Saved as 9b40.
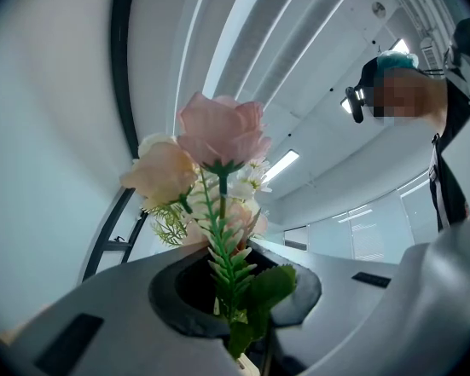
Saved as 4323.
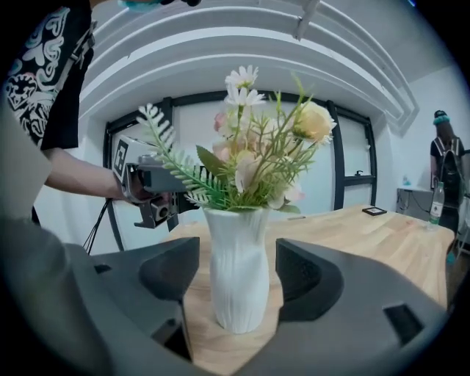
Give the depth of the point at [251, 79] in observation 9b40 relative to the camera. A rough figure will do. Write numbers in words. One hundred forty-five centimetres.
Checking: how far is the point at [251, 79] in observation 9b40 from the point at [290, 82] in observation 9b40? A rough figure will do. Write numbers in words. Fifty-nine centimetres.
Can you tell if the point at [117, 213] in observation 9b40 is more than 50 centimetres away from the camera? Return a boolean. True
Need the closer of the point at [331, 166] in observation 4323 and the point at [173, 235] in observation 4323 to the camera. The point at [173, 235] in observation 4323.
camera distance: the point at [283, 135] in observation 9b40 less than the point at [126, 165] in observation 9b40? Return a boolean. False
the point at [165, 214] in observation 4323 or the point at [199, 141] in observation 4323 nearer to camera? The point at [165, 214] in observation 4323.
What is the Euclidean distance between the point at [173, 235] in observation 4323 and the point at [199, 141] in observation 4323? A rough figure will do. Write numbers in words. Seventy-nine centimetres.
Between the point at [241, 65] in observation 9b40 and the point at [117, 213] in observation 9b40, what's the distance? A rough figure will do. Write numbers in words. One hundred forty-seven centimetres.
